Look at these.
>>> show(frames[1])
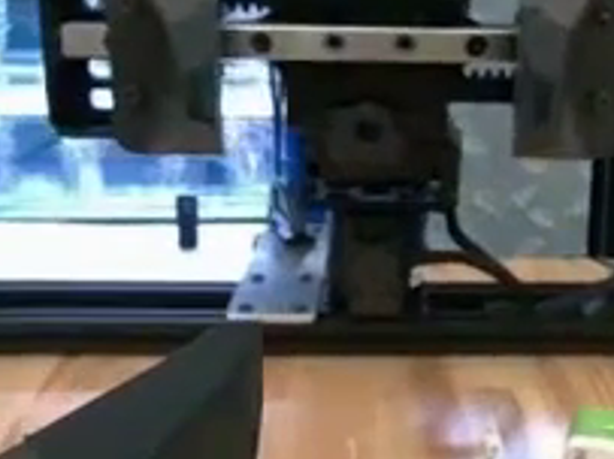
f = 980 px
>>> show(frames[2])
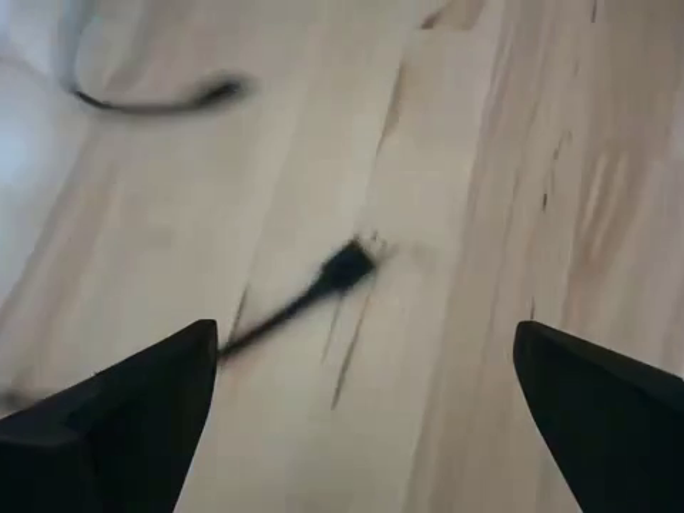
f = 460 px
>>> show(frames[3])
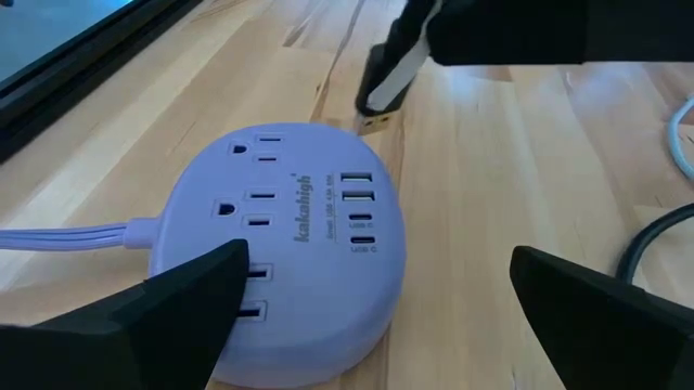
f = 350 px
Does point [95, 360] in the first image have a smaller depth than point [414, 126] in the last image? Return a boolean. false
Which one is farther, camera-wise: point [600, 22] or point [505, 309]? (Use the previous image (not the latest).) point [600, 22]
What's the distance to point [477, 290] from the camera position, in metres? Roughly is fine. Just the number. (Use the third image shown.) 0.14
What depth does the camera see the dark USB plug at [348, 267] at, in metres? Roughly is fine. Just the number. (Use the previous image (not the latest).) 0.22
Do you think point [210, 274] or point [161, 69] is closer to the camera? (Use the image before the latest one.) point [210, 274]
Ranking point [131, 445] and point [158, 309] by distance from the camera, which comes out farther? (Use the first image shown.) point [158, 309]
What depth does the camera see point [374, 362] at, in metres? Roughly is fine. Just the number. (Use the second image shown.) 0.20
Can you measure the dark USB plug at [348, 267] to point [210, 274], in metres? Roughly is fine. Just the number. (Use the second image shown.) 0.07
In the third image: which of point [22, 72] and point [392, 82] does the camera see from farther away point [22, 72]
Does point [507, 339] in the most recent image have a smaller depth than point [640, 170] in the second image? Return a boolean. true
